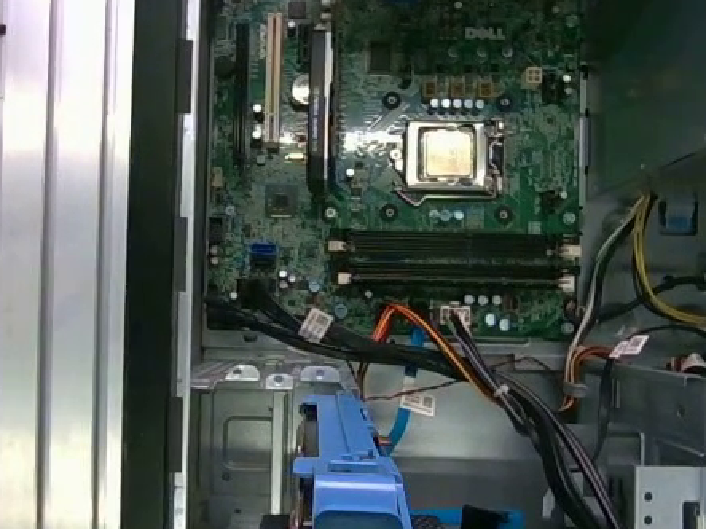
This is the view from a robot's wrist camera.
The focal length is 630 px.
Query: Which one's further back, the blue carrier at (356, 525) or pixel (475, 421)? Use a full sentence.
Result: Given the blue carrier at (356, 525) and pixel (475, 421), the farther one from the lens is pixel (475, 421).
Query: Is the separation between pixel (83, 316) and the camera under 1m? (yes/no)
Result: Yes.
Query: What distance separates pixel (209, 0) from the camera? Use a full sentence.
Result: The depth of pixel (209, 0) is 42.2cm.
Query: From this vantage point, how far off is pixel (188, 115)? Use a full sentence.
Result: Along the camera's viewing axis, pixel (188, 115) is 27.2cm out.
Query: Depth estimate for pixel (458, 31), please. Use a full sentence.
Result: The depth of pixel (458, 31) is 43.9cm.
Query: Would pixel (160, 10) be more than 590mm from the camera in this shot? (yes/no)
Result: No.
